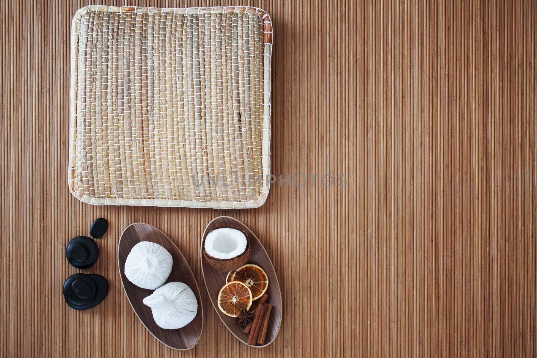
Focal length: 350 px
<question>Can you tell how far the white herbal compress ball near (172, 305) is from the camera, in cm? Round it. Format: JSON</question>
<answer>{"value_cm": 68}</answer>
<question>please estimate depth for the woven straw mat near (171, 105)
[cm] Round it. Format: JSON</question>
<answer>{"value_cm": 70}</answer>
<question>How much distance lies between the white herbal compress ball near (172, 305) and the dark wooden oval tray near (220, 280), point to point, in cm? Round it. Format: JSON</question>
<answer>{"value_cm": 11}</answer>
<question>Can you tell how far the half coconut near (227, 249) is from the camera, in cm? Round it. Format: JSON</question>
<answer>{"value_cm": 72}</answer>
<question>Is the black massage stone near (85, 290) at less than 200 centimeters from the camera? Format: JSON</question>
<answer>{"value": true}</answer>
<question>Would you say the dark wooden oval tray near (220, 280) lies more than 40 centimeters from where the camera is? Format: JSON</question>
<answer>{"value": true}</answer>
<question>How far away does the spot at (26, 285) sit from the point where this was shot, in cm? Round it. Format: JSON</question>
<answer>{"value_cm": 75}</answer>
<question>Where along the depth axis is the spot at (395, 73), counting from the camera, in cm? Round it. Format: JSON</question>
<answer>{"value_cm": 75}</answer>
